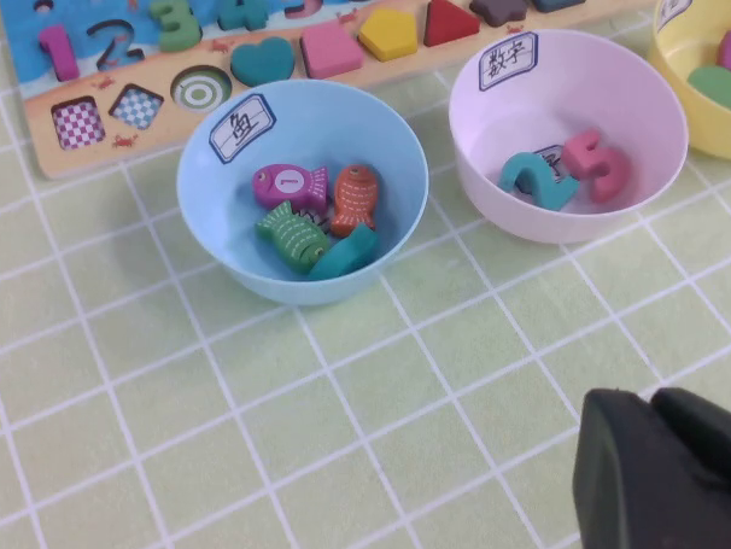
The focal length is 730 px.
Query: Need to know if the spot at pixel 537,100 is further from the camera than the bowl at 210,238. (yes/no)
Result: yes
Query: camera to the spot at pixel 13,256 distance pls
A rough figure will do. Tell me briefly.
Result: 38 centimeters, roughly.
Query: For this image, determine the depth of the spot at pixel 46,327. A rough figure will do. Answer in a sentence.
Result: The camera is 36 centimeters from the spot at pixel 46,327.
Query: Please report the distance between the lens and the spot at pixel 112,391. A rough figure will do. Tell me briefly.
Result: Somewhere near 35 centimeters.
Query: i need the depth for the spot at pixel 138,496
A rough figure will do. Tell me briefly.
Result: About 32 centimeters from the camera.
Query: Guess how far the spot at pixel 202,293 is from the lens. A rough figure will do. Tell me briefly.
Result: About 37 centimeters from the camera.
